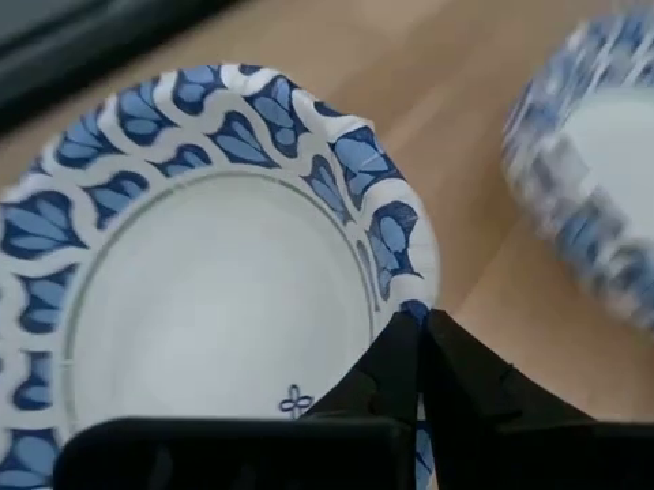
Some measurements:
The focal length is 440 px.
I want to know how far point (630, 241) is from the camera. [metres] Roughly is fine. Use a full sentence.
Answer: The camera sees point (630, 241) at a depth of 0.16 metres.
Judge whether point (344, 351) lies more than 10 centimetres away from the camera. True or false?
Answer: True.
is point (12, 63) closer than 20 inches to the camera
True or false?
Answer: True.
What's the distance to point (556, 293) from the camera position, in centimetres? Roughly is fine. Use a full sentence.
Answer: The camera is separated from point (556, 293) by 22 centimetres.
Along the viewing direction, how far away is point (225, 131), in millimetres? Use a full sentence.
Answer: In camera coordinates, point (225, 131) has a depth of 174 millimetres.
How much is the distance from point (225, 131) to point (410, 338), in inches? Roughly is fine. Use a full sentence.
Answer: From point (225, 131) to point (410, 338) it is 5 inches.
